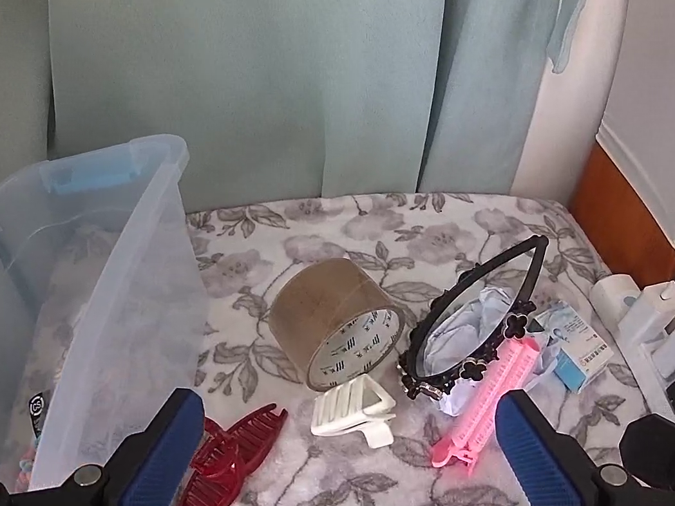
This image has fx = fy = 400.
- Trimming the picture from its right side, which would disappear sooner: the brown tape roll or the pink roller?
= the pink roller
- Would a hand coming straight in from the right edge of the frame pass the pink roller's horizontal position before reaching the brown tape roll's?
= yes
